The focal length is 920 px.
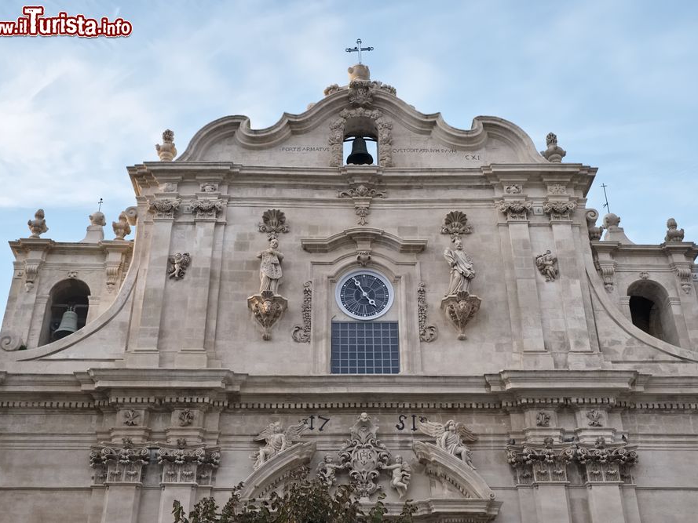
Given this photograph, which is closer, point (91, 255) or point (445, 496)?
point (445, 496)

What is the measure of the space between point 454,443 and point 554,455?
2014 millimetres

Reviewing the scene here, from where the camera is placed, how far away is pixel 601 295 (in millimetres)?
21113

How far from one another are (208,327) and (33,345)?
4.35 m

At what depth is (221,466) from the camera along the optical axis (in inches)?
731

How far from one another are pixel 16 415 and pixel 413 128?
1170 cm

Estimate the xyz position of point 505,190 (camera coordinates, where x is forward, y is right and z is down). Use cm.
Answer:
(2229, 380, -174)

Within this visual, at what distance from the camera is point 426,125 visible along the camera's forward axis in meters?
23.5

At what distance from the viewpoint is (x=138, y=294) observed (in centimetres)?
2084

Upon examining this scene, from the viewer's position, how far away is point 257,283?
21067 millimetres

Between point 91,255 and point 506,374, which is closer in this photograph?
point 506,374

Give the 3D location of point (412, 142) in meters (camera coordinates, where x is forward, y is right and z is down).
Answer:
(23.52, 1.63, -3.06)

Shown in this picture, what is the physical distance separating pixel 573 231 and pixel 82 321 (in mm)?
12354

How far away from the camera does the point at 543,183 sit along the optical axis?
22.4 metres

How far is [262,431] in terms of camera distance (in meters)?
18.9

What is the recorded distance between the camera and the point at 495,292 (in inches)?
826

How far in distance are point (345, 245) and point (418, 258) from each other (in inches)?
69.3

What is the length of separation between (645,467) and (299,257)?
29.0ft

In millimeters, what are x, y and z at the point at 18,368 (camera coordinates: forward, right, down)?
(19739, -7060, 2281)

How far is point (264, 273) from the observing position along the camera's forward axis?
2058 cm
